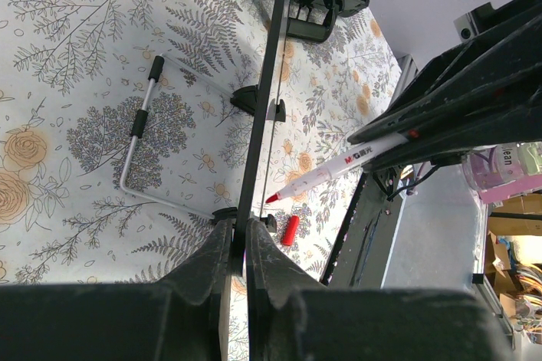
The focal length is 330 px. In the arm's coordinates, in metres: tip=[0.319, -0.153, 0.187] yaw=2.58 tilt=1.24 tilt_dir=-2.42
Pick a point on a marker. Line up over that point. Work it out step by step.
Marker: pixel (350, 160)
Where the gripper would land: (114, 249)
Gap right in the image: about 0.048 m
Gap up in the image: about 0.036 m
Image right, in the arm's axes = (cos(yaw), sin(yaw)) = (cos(2.58), sin(2.58)) = (-0.846, 0.533)
Image up, in the arm's axes = (-sin(yaw), cos(yaw)) = (-0.533, -0.846)
Move = gap right * image right + gap up * image up = 0.048 * (-0.846, 0.533) + 0.036 * (-0.533, -0.846) = (-0.060, -0.005) m
Goal = tip + move = (0.319, -0.153) + (-0.060, -0.005) = (0.259, -0.158) m
Length of the move = sqrt((-0.060)^2 + (-0.005)^2) = 0.060 m
Lined up before moving (within 0.02 m)? 0.060 >= 0.02, so no
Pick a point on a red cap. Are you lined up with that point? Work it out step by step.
Red cap: pixel (290, 234)
Where the gripper would land: (114, 249)
Gap right in the image: about 0.212 m
Gap up in the image: about 0.031 m
Image right, in the arm's axes = (cos(yaw), sin(yaw)) = (cos(2.58), sin(2.58)) = (-0.846, 0.533)
Image up, in the arm's axes = (-sin(yaw), cos(yaw)) = (-0.533, -0.846)
Move = gap right * image right + gap up * image up = 0.212 * (-0.846, 0.533) + 0.031 * (-0.533, -0.846) = (-0.196, 0.087) m
Goal = tip + move = (0.319, -0.153) + (-0.196, 0.087) = (0.123, -0.066) m
Length of the move = sqrt((-0.196)^2 + 0.087^2) = 0.214 m
Lined up (within 0.02 m)? 0.214 >= 0.02, so no
